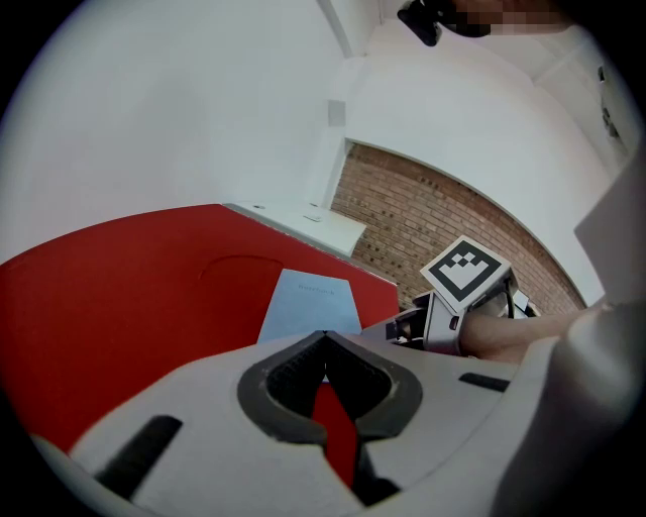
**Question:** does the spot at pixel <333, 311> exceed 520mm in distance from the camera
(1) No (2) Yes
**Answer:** (1)

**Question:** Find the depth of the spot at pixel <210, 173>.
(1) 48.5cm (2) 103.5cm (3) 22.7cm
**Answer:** (1)

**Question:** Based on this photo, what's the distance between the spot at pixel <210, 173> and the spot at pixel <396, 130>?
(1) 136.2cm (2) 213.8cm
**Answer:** (1)

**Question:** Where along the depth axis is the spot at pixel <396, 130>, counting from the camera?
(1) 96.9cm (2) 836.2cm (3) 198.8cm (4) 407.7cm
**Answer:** (1)

